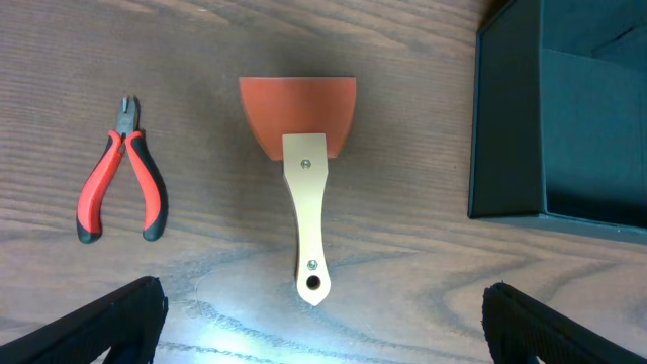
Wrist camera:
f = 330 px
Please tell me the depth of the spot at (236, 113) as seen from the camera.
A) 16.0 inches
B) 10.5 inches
B
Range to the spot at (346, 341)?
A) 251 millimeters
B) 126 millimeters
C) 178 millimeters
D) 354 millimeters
A
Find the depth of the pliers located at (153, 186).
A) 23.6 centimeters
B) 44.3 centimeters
A
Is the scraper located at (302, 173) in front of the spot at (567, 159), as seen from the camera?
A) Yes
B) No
A
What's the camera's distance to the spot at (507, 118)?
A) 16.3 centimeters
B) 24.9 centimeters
B
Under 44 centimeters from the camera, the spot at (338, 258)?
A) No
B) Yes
B
